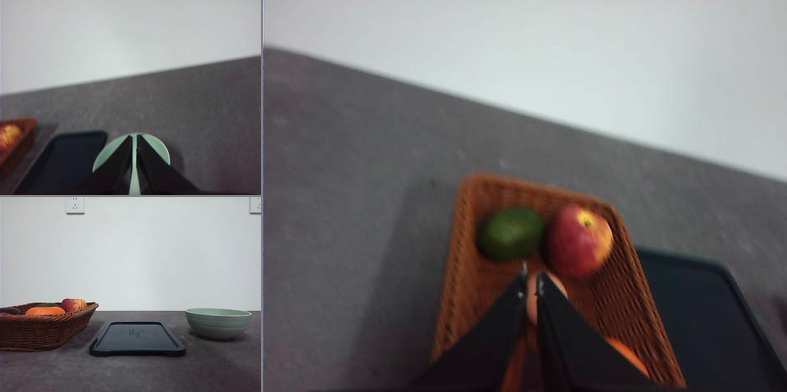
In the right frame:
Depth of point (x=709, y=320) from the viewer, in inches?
17.7 in
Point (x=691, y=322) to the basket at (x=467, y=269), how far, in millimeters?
276 mm
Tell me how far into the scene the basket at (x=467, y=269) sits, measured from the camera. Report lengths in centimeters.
33.8 cm
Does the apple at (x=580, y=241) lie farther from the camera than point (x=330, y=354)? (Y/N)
Y
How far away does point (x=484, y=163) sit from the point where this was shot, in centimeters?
56.0 cm
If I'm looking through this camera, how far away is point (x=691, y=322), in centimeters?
43.8 cm
